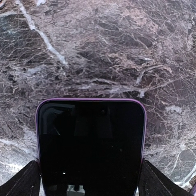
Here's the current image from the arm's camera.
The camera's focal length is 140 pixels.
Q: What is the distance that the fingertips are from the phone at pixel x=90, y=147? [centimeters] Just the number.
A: 2.0
